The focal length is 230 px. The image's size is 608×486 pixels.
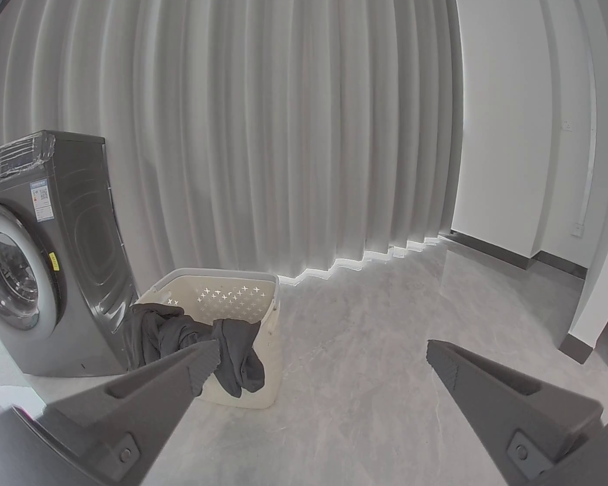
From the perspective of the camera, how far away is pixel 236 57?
0.80 metres

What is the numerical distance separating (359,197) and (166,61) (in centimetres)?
118.9

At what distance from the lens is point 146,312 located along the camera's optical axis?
1.561ft

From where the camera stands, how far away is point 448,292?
3.530ft

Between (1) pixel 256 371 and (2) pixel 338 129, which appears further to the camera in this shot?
(2) pixel 338 129

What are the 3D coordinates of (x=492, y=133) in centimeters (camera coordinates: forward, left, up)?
(120.6, -137.2, 79.6)

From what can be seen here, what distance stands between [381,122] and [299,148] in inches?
22.00

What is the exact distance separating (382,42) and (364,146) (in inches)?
26.51

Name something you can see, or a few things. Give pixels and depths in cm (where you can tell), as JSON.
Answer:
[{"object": "cream laundry basket", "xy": [210, 288], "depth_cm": 72.6}, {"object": "grey front-loading washing machine", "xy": [36, 253]}]

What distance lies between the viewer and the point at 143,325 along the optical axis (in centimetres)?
45.9

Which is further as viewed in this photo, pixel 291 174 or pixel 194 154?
pixel 291 174

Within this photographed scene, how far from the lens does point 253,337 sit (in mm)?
442

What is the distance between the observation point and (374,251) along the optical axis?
4.917 ft

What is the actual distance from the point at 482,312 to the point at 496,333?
15.8cm

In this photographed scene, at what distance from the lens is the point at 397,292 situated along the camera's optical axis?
3.713 ft

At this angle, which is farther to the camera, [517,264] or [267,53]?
[517,264]

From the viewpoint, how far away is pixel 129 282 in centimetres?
87.6

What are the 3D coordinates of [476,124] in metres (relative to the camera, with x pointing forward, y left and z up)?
(1.303, -1.321, 0.906)
